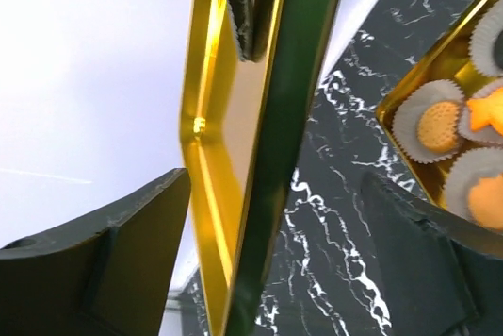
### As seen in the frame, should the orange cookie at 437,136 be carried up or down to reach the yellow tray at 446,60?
up

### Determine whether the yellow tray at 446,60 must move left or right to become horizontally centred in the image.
left

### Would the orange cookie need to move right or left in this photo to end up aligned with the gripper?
left

